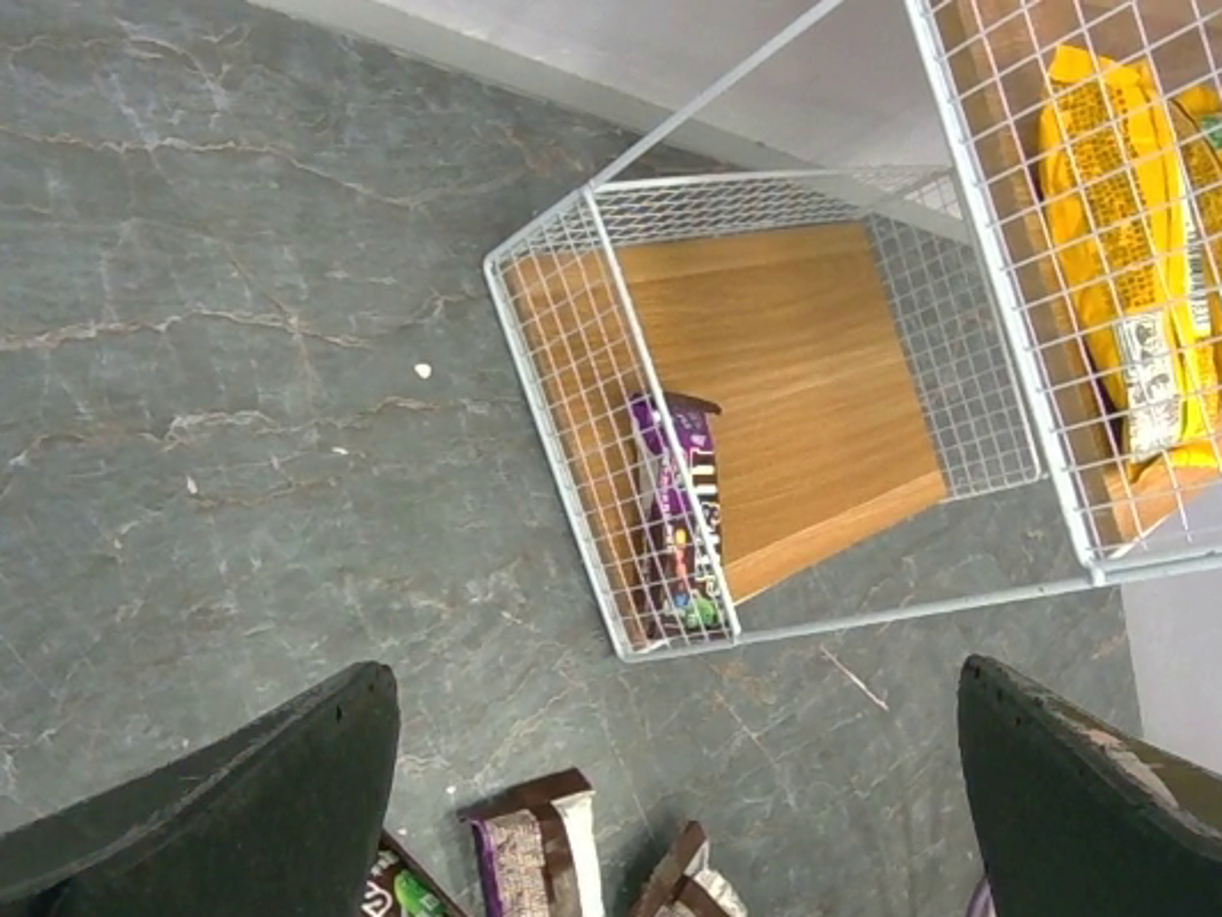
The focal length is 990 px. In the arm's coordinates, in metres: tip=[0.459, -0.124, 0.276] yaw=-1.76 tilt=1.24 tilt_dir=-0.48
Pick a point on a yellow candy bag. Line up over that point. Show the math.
Yellow candy bag: pixel (1110, 166)
Going straight down, the gripper lands at: (188, 755)
Gap right in the picture ≈ 0.159 m
Gap up in the picture ≈ 0.160 m
Picture right, in the arm's axes = (cos(yaw), sin(yaw)) = (cos(-1.76), sin(-1.76)) = (-0.188, -0.982)
Picture up, in the arm's axes = (-sin(yaw), cos(yaw)) = (0.982, -0.188)
Move = gap right · picture right + gap up · picture up = 0.159 · (-0.188, -0.982) + 0.160 · (0.982, -0.188) = (0.127, -0.186) m
New position = tip + move = (0.459, -0.124) + (0.127, -0.186) = (0.586, -0.310) m
Distance to move = √(0.127² + (-0.186)²) = 0.225 m
Already lined up (within 0.02 m)? 0.225 ≥ 0.02, so no
